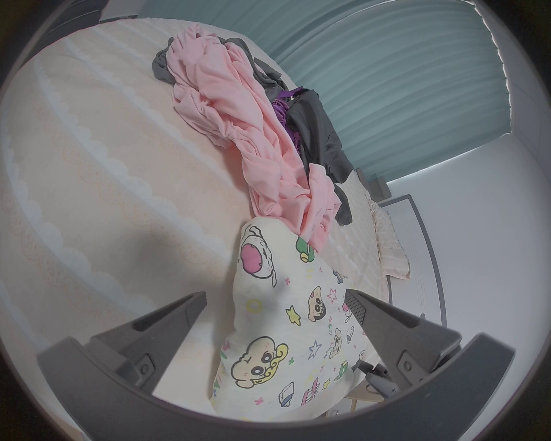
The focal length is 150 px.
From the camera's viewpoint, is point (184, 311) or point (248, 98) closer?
point (184, 311)

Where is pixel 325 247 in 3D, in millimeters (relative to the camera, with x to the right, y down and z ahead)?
(109, 59, 310)

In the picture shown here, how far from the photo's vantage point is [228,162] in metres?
0.180

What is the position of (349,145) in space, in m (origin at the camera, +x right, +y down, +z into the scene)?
(0.752, -0.761, 1.311)

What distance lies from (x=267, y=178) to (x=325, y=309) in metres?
0.179

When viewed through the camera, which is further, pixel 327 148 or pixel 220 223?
pixel 327 148

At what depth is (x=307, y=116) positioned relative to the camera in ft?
0.877

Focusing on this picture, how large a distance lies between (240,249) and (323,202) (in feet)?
0.373

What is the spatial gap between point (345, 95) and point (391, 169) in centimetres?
103.5

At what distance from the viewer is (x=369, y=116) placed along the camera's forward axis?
3.389 feet

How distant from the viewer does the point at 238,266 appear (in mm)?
131

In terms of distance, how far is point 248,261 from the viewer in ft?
0.420

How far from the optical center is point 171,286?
3.83 inches

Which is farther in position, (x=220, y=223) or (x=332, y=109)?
(x=332, y=109)

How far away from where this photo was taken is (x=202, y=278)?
0.387 feet

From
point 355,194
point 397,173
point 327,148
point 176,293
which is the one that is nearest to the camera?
point 176,293

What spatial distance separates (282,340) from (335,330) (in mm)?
123

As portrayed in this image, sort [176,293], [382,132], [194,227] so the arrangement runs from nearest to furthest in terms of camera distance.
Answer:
[176,293] → [194,227] → [382,132]

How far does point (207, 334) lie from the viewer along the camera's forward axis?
0.102m

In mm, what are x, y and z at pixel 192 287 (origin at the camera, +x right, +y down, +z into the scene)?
(-69, 57, 110)

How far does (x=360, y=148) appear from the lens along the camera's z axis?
131.6cm

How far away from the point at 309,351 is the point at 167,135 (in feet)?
0.906

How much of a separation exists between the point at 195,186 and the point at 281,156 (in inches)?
4.86
